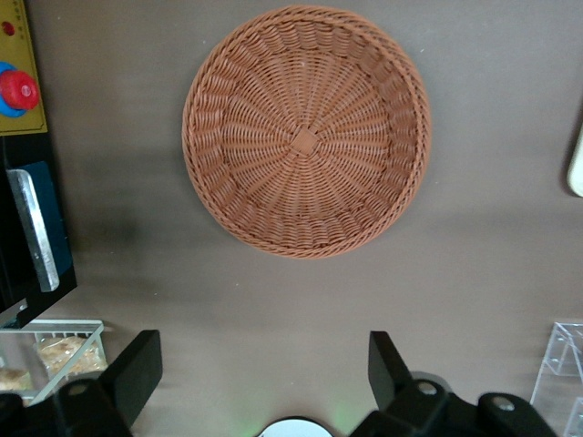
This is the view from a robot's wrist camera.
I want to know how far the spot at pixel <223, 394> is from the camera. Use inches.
24.9 inches
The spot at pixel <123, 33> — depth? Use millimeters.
435 millimeters
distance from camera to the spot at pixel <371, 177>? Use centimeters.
46.6 centimeters
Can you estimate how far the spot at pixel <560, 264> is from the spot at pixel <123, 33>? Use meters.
0.672 meters
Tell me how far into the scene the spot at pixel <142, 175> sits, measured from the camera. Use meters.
0.497 meters
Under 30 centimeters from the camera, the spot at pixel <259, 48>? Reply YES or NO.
NO
